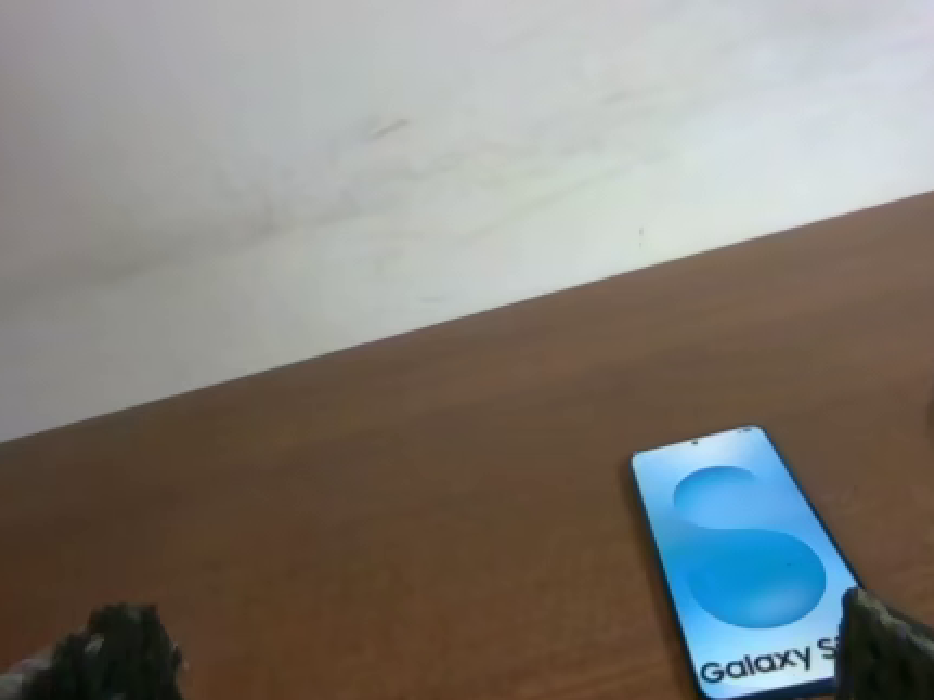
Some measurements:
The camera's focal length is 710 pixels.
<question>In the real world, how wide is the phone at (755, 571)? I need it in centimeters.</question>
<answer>Around 7.2 centimeters.</answer>
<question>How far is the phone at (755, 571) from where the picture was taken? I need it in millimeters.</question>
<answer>Around 301 millimeters.</answer>
